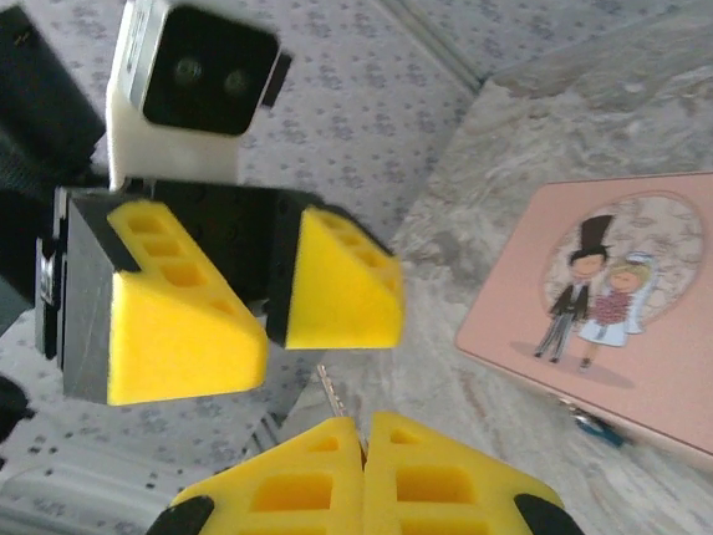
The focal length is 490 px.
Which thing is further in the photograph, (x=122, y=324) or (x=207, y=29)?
(x=207, y=29)

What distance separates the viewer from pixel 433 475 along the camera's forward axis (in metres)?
0.073

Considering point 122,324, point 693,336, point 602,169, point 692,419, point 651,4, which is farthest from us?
point 651,4

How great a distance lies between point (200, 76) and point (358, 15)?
0.779 meters

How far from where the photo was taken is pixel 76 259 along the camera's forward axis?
5.10 inches

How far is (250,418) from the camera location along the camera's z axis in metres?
0.850

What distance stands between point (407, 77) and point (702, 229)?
0.681 m

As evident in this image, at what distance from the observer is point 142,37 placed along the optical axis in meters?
0.144

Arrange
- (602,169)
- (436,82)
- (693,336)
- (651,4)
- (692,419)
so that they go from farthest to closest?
(436,82), (651,4), (602,169), (693,336), (692,419)

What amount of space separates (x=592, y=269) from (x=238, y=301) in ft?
1.006

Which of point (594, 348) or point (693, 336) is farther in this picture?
point (594, 348)

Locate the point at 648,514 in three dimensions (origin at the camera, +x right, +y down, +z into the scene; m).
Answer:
(0.194, 0.164, 0.321)

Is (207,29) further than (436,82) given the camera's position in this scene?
No

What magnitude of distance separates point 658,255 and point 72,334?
333 mm

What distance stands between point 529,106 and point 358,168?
11.99 inches

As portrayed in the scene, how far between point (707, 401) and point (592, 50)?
0.567 meters

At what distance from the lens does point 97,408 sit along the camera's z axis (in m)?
0.713

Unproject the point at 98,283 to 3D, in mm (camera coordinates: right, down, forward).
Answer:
(-62, 4, 117)

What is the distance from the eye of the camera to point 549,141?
625 millimetres

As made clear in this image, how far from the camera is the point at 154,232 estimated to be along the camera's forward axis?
138mm

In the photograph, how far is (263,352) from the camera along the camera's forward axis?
119mm

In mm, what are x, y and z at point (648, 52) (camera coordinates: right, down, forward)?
(345, -253, 562)

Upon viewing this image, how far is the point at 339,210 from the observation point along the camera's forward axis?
7.72 inches
